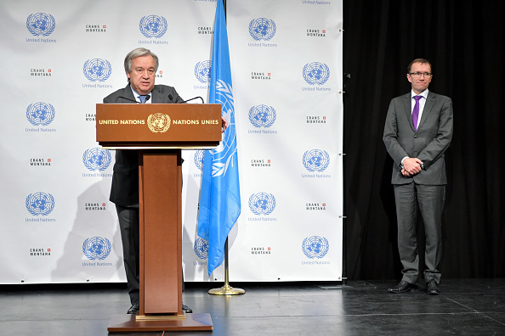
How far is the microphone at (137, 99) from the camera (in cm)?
388.4
